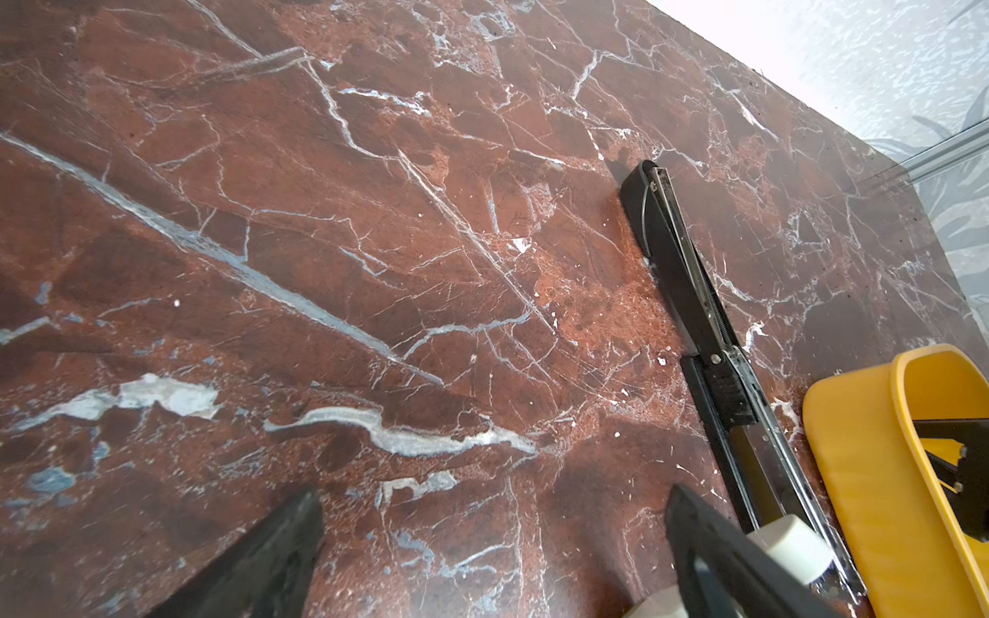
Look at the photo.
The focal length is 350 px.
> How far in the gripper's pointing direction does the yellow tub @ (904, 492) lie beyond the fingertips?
81 mm
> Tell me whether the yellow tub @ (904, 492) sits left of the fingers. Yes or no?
no
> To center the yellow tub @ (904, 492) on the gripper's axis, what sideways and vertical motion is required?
right by 260 mm, then down by 107 mm
